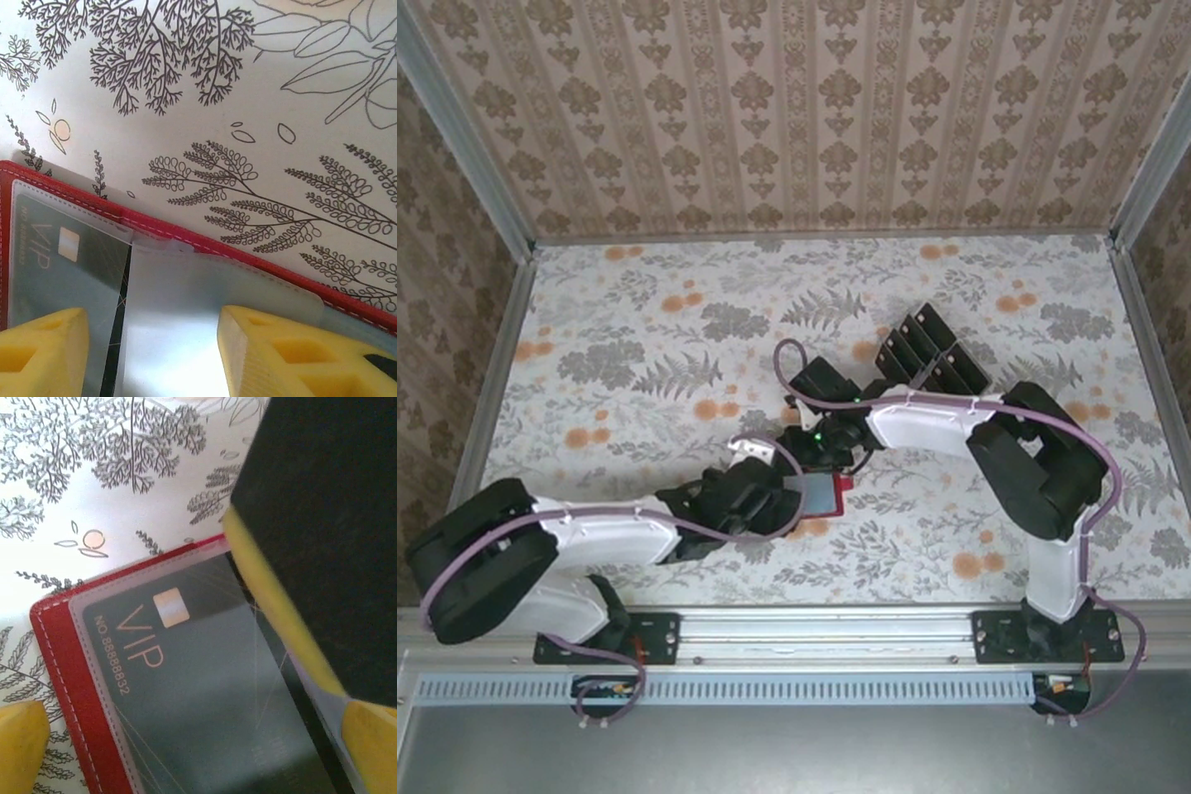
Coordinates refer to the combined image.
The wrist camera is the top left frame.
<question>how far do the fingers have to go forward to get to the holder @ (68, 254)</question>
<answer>About 27 mm, forward only.</answer>
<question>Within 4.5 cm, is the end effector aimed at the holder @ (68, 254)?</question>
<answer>Yes</answer>
